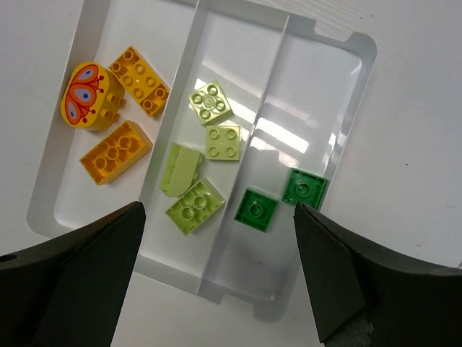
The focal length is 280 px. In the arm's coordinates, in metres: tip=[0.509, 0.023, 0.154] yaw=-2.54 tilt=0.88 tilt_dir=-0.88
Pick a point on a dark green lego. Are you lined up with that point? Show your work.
Dark green lego: at (305, 187)
Spot straight below the gripper: (238, 192)
Gap right in the picture ≈ 0.062 m
Gap up in the picture ≈ 0.007 m
Picture right, in the arm's axes = (cos(yaw), sin(yaw)) = (cos(-2.54), sin(-2.54)) = (-0.824, -0.566)
Picture up, in the arm's axes = (-sin(yaw), cos(yaw)) = (0.566, -0.824)
Move = gap right × picture right + gap up × picture up = 0.062 × (-0.824, -0.566) + 0.007 × (0.566, -0.824) = (-0.047, -0.041) m
New position = tip + move = (0.509, 0.023) + (-0.047, -0.041) = (0.462, -0.018) m
Distance to move = √((-0.047)² + (-0.041)²) = 0.062 m
Lined up (within 0.02 m)? 0.062 ≥ 0.02, so no
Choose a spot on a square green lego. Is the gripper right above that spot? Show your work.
Square green lego: at (257, 207)
Spot straight below the gripper: (238, 192)
Gap right in the picture ≈ 0.018 m
Gap up in the picture ≈ -0.012 m
Picture right, in the arm's axes = (cos(yaw), sin(yaw)) = (cos(-2.54), sin(-2.54)) = (-0.824, -0.566)
Picture up, in the arm's axes = (-sin(yaw), cos(yaw)) = (0.566, -0.824)
Move = gap right × picture right + gap up × picture up = 0.018 × (-0.824, -0.566) + (-0.012) × (0.566, -0.824) = (-0.022, 0.000) m
New position = tip + move = (0.509, 0.023) + (-0.022, 0.000) = (0.487, 0.023) m
Distance to move = √((-0.022)² + 0.000²) = 0.022 m
Lined up (within 0.02 m)? 0.022 ≥ 0.02, so no
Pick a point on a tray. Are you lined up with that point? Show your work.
Tray: at (294, 82)
Spot straight below the gripper: (238, 192)
Gap right in the picture ≈ 0.053 m
Gap up in the picture ≈ 0.107 m
Picture right, in the arm's axes = (cos(yaw), sin(yaw)) = (cos(-2.54), sin(-2.54)) = (-0.824, -0.566)
Picture up, in the arm's axes = (-sin(yaw), cos(yaw)) = (0.566, -0.824)
Move = gap right × picture right + gap up × picture up = 0.053 × (-0.824, -0.566) + 0.107 × (0.566, -0.824) = (0.017, -0.118) m
New position = tip + move = (0.509, 0.023) + (0.017, -0.118) = (0.526, -0.095) m
Distance to move = √(0.017² + (-0.118)²) = 0.119 m
Lined up (within 0.02 m)? 0.119 ≥ 0.02, so no
